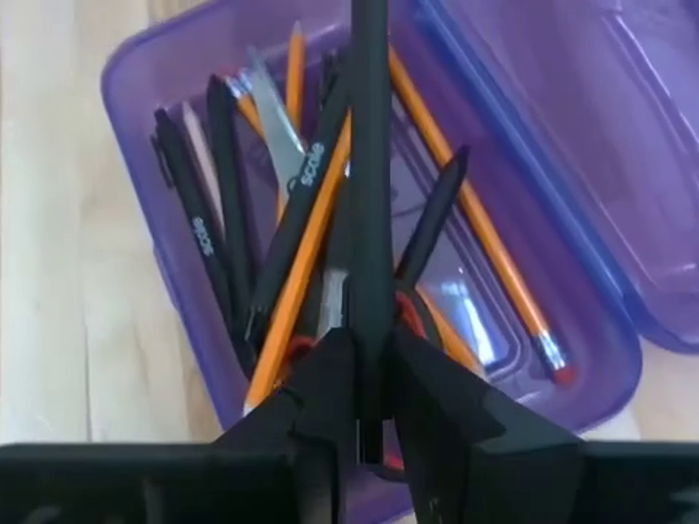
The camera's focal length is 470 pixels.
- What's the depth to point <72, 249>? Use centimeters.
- Approximately 22.1 centimeters
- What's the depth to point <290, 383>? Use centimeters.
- Approximately 7.5 centimeters
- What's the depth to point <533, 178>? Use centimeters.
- Approximately 18.1 centimeters
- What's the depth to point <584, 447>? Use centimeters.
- Approximately 3.8 centimeters
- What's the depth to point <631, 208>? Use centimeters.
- Approximately 20.4 centimeters
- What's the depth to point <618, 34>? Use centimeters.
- Approximately 22.8 centimeters
